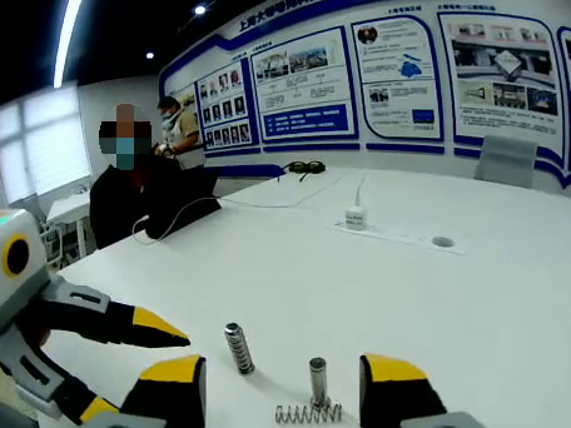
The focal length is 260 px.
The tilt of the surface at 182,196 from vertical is 27°.
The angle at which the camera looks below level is 19°.
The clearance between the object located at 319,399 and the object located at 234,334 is 67 millimeters.
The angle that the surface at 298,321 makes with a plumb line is 90°.
